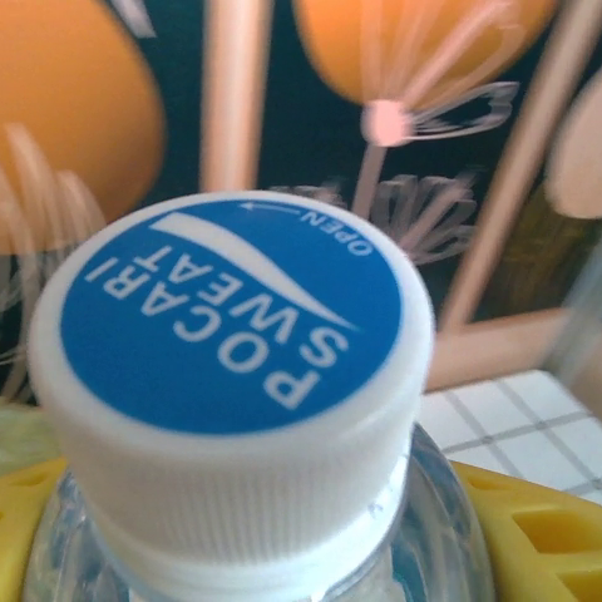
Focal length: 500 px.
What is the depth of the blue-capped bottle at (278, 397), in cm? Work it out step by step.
Actual size ≈ 4.6 cm
Endpoints: (37, 394), (418, 400)
Size in pixels = √((418 − 37)² + (400 − 394)²) = 381 px
Depth = focal length × actual size / size in pixels = 500 × 4.6 / 381 = 6.0 cm
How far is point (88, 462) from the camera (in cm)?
5.6
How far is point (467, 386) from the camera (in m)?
0.78
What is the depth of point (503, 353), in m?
0.79
